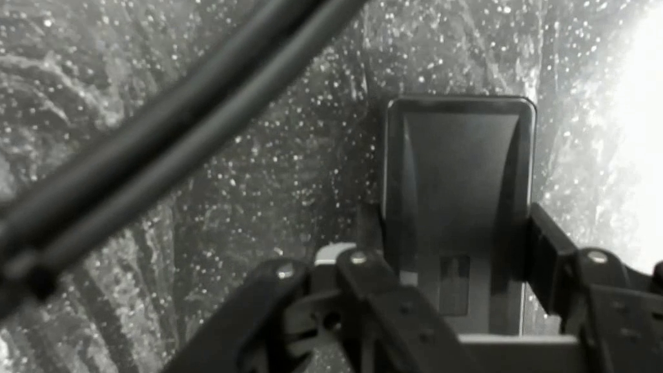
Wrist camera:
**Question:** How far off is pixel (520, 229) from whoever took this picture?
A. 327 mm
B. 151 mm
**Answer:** B.

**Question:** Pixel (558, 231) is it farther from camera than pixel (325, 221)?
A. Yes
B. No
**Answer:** B.

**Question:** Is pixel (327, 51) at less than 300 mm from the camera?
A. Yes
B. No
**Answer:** A.

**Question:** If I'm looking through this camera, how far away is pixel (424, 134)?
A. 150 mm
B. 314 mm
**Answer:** A.

